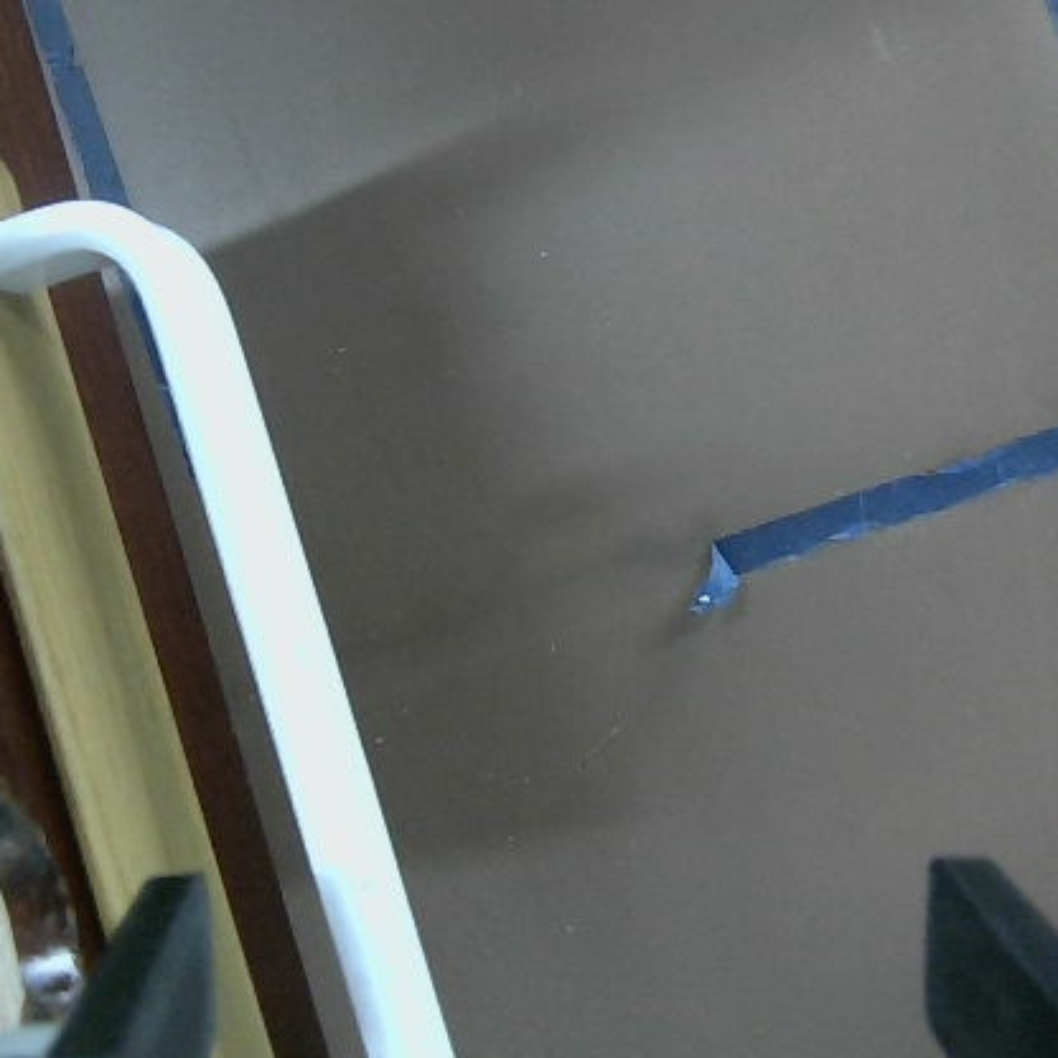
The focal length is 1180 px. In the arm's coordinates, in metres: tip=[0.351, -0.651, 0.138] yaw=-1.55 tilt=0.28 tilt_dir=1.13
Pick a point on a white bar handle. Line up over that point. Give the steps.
White bar handle: at (36, 250)
Going straight down, the gripper lands at: (662, 720)
Offset right in the picture ≈ -0.069 m
Offset up in the picture ≈ 0.089 m
Picture right, in the arm's axes = (cos(yaw), sin(yaw)) = (cos(-1.55), sin(-1.55)) = (0.021, -1.000)
Picture up, in the arm's axes = (-sin(yaw), cos(yaw)) = (1.000, 0.021)
Move = offset right × picture right + offset up × picture up = -0.069 × (0.021, -1.000) + 0.089 × (1.000, 0.021) = (0.088, 0.071) m
Goal = tip + move = (0.351, -0.651) + (0.088, 0.071) = (0.439, -0.580) m
Length of the move = √(0.088² + 0.071²) = 0.113 m
Already lined up (within 0.02 m)? 0.113 ≥ 0.02, so no
